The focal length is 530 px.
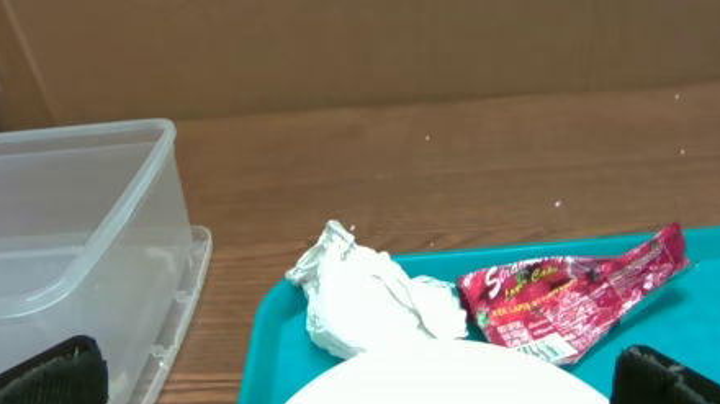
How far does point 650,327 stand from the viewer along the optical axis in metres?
0.30

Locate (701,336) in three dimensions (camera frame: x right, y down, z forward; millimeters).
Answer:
(189, 74, 294)

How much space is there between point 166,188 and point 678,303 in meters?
0.32

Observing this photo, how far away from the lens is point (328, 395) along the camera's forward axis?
10.39 inches

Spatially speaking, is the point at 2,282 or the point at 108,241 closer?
the point at 108,241

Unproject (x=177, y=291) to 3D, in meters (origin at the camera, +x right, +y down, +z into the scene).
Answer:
(-0.122, 0.060, 0.358)

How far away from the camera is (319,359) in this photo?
1.005ft

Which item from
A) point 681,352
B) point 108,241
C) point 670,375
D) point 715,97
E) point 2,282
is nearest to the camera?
point 670,375

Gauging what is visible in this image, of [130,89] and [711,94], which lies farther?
[130,89]

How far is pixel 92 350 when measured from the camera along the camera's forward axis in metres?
0.09

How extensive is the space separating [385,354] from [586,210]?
219 mm

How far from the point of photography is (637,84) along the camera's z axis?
1.910 ft

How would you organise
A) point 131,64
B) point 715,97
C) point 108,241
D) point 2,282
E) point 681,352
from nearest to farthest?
point 108,241, point 681,352, point 2,282, point 715,97, point 131,64

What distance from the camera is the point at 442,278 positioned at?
1.142 feet

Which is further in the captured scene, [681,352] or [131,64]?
[131,64]

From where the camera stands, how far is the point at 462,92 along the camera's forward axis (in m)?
0.60

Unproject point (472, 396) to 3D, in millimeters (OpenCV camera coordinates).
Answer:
(54, 94, 260)

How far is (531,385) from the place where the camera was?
256mm

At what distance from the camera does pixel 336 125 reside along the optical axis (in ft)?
1.91

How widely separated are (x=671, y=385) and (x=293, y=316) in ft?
0.90

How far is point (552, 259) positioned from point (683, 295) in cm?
8.5

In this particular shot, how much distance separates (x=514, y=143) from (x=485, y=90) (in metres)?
0.12

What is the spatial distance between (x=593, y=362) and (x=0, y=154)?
1.359 feet
